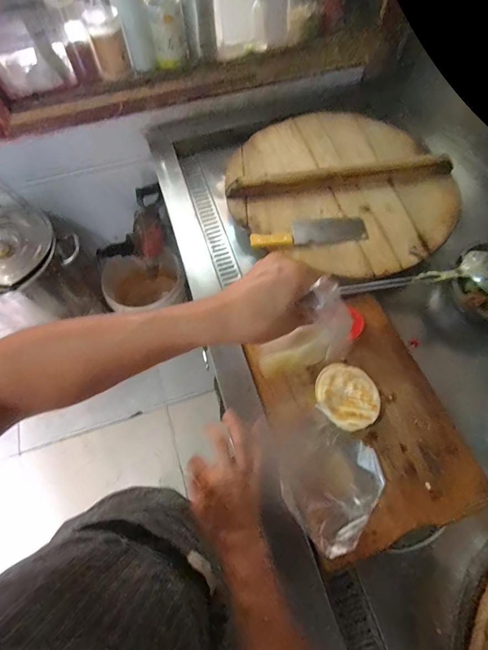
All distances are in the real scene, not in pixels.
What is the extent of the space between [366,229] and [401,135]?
0.370 m

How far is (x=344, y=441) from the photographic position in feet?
2.050

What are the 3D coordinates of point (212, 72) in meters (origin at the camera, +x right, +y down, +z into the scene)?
(-0.089, -0.708, 0.958)

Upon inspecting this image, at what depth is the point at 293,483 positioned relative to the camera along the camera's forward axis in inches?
23.31

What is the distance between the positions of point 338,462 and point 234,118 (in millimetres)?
1007

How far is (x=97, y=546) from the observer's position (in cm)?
35.0

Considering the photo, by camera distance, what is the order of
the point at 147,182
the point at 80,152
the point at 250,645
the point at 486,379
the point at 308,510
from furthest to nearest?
the point at 147,182 > the point at 80,152 > the point at 486,379 > the point at 308,510 > the point at 250,645

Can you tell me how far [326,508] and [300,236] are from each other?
563 millimetres

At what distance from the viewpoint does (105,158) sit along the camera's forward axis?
1.053 meters

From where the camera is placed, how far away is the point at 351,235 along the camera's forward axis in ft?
2.609

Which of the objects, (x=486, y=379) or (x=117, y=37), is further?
(x=117, y=37)

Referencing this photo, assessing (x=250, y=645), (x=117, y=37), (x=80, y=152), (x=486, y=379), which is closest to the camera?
(x=250, y=645)

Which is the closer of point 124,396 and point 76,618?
point 76,618

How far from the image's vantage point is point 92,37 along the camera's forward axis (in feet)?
2.764

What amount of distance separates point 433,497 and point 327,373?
10.43 inches

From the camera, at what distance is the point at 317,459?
0.613 metres

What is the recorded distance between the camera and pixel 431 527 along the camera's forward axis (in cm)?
56.4

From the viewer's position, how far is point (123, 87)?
0.929m

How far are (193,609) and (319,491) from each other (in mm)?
295

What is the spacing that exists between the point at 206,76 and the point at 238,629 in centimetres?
118.4

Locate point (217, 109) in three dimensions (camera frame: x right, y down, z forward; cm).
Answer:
(-8.0, -64.3, 102.2)

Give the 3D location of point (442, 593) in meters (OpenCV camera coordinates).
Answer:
(0.331, 0.448, 0.569)

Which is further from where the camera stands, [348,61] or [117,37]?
[348,61]
